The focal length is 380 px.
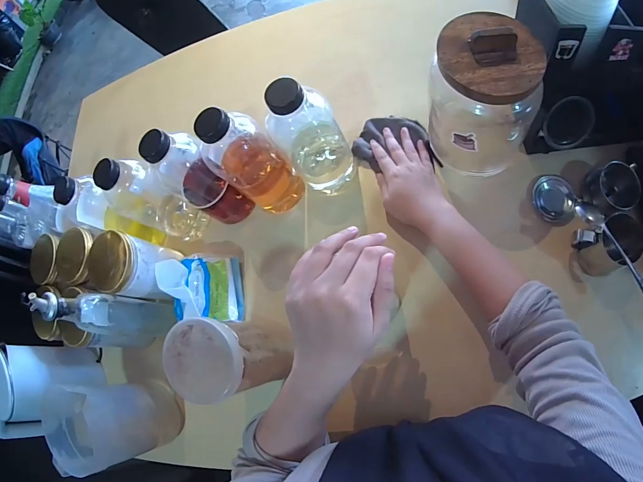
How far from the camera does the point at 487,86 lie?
333mm

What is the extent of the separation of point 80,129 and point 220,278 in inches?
24.08

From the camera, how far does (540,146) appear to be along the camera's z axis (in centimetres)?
47.0

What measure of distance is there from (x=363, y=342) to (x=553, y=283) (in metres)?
0.348

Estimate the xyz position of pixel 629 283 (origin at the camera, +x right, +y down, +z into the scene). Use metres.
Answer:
(0.443, 0.070, 0.409)

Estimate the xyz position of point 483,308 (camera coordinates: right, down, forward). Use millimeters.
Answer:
(196, 85, 426)

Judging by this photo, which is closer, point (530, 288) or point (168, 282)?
point (530, 288)

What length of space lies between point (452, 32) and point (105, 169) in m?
0.450

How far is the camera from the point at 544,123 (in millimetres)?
432

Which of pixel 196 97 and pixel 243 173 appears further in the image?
pixel 196 97

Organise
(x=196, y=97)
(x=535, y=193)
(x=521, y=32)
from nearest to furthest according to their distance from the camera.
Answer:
(x=521, y=32) < (x=535, y=193) < (x=196, y=97)

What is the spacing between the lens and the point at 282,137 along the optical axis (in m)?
0.489

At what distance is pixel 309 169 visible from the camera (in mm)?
546

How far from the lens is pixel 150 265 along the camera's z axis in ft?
1.656

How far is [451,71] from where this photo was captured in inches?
13.65

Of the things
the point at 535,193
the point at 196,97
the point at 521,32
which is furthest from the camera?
the point at 196,97

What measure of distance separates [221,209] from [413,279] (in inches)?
11.97

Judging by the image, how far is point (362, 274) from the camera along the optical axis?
28.7cm

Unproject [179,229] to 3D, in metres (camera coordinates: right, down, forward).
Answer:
(-0.244, -0.018, 0.613)

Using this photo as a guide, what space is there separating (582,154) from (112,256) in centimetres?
72.3

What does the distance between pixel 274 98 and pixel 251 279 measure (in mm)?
298

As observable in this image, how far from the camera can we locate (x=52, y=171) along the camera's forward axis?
6.410 feet
